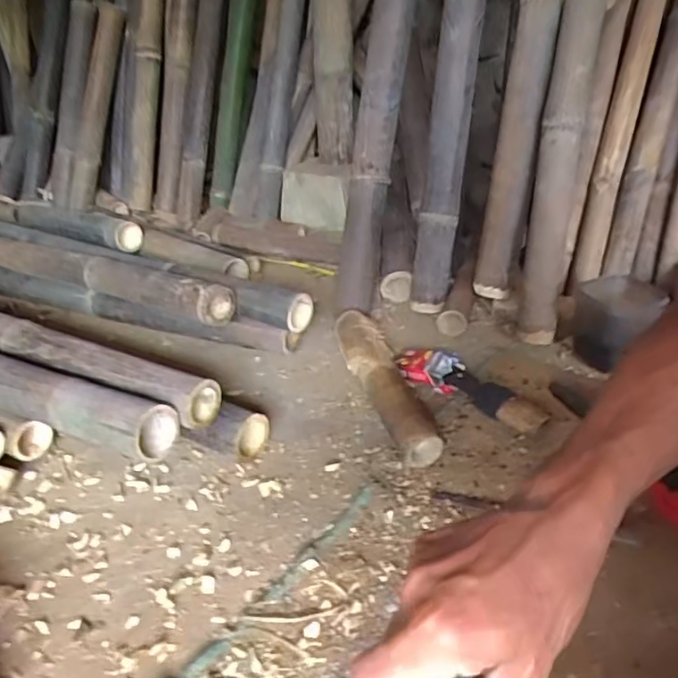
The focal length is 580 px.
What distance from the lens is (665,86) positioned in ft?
3.505

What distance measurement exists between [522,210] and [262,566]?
0.729 metres

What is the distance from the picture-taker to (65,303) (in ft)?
3.810

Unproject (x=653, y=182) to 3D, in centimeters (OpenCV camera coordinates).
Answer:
(58.5, -29.1, 107.3)

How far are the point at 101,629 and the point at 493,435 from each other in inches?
20.98

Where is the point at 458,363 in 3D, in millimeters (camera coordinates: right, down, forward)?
(189, 39, 914)

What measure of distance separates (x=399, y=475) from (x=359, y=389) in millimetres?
195

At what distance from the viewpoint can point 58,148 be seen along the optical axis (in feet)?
5.903

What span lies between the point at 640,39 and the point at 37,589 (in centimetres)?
130.1

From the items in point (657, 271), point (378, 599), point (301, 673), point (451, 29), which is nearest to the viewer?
point (301, 673)

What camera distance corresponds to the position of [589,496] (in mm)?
312

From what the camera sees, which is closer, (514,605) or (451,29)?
(514,605)

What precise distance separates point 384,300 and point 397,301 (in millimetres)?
29

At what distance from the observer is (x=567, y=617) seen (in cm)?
28.7

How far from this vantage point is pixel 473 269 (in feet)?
3.609

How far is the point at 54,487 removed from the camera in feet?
2.507

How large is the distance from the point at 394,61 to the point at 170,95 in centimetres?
91.0

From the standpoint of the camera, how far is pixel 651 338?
0.395 meters

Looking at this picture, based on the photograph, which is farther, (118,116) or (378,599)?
(118,116)

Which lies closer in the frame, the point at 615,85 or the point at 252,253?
the point at 615,85

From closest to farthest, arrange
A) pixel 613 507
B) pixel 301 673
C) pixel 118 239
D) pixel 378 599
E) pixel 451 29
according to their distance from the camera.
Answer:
pixel 613 507 < pixel 301 673 < pixel 378 599 < pixel 451 29 < pixel 118 239

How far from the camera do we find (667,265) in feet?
3.495

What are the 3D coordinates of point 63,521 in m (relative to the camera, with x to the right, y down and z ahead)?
(-0.344, 0.228, 0.721)
